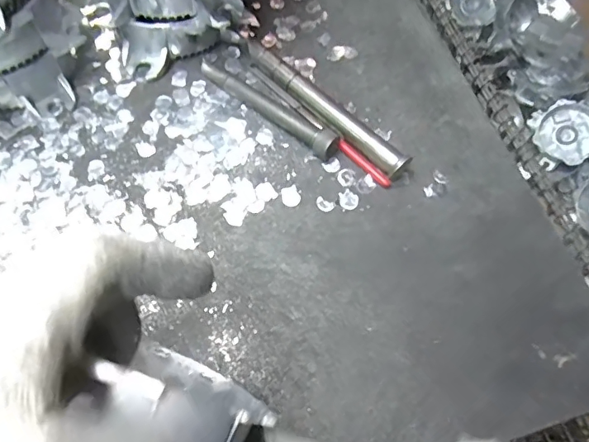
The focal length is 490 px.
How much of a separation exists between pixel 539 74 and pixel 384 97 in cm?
82.7

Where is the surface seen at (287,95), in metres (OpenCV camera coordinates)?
(-0.006, -0.114, 0.450)

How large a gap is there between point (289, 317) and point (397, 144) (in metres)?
0.182

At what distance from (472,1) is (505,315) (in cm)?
104.3

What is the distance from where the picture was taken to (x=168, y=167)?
41.7cm

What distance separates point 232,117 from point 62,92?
15.4 centimetres

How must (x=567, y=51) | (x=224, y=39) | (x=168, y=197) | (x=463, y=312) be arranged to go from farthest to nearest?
1. (x=567, y=51)
2. (x=224, y=39)
3. (x=168, y=197)
4. (x=463, y=312)

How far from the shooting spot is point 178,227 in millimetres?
391

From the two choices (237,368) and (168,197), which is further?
(168,197)

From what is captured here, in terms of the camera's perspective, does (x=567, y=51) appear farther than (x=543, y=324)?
Yes

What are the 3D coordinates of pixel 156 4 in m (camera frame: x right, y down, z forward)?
(-0.123, -0.193, 0.440)

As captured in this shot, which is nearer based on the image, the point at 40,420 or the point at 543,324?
the point at 40,420

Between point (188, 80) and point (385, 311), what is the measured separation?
276mm

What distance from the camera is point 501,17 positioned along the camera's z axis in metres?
1.122

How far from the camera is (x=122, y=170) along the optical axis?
0.415 meters

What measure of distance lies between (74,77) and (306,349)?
32.9cm

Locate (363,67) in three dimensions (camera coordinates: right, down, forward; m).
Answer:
(0.066, -0.147, 0.473)

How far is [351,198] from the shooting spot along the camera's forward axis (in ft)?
1.333

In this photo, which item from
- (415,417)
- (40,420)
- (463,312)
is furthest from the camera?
(463,312)

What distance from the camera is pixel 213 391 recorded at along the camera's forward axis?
316mm

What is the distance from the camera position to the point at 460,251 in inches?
15.29

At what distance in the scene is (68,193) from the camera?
0.404m

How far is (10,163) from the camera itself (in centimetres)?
41.6
